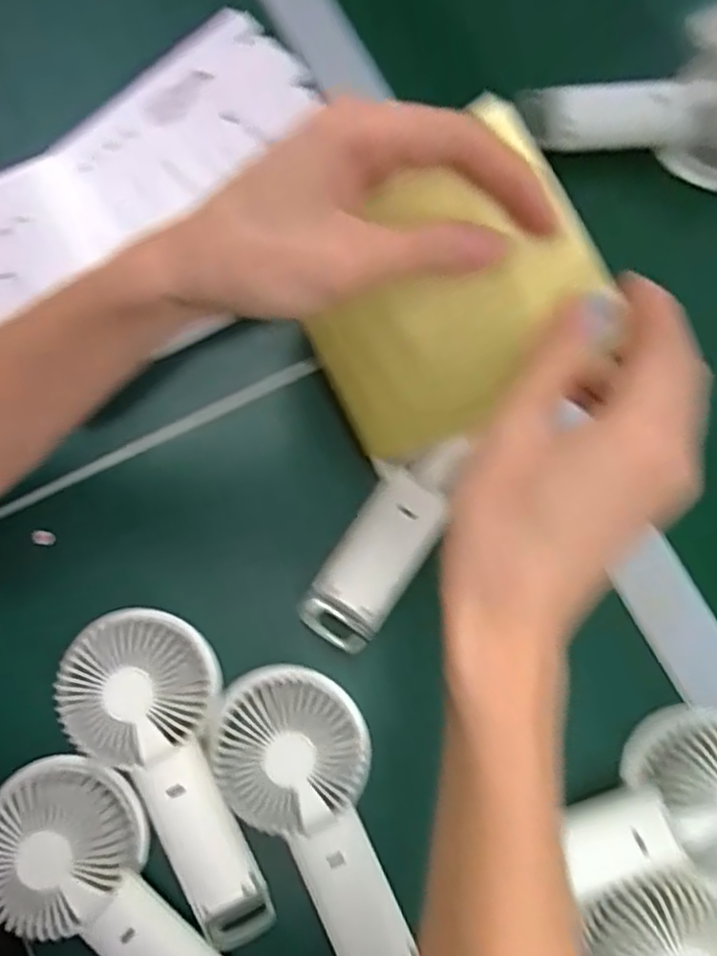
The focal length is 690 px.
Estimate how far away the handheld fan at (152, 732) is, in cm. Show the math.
Opposite edges: (77, 635), (274, 921)
True span ~ 19.2 cm
Span in the image = sqrt((274 - 77)**2 + (921 - 635)**2) = 347 px
Distance = focal length * true span / span in the image = 690 * 19.2 / 347 = 38.2 cm
